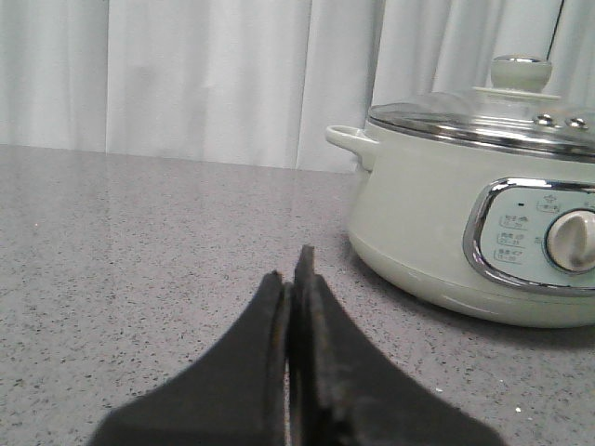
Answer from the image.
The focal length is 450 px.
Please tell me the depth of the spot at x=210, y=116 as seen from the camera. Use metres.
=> About 0.750 metres
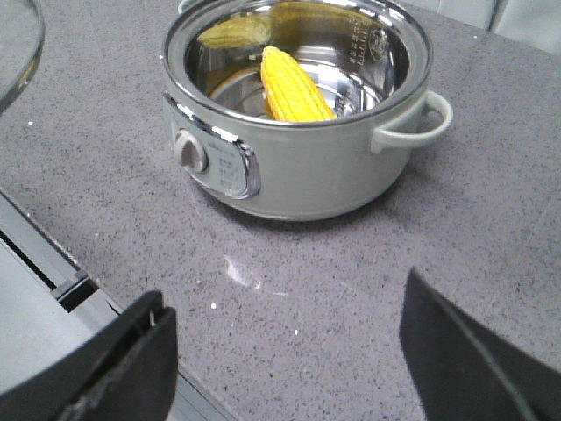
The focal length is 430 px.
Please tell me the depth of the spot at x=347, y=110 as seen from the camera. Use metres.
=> About 0.465 metres
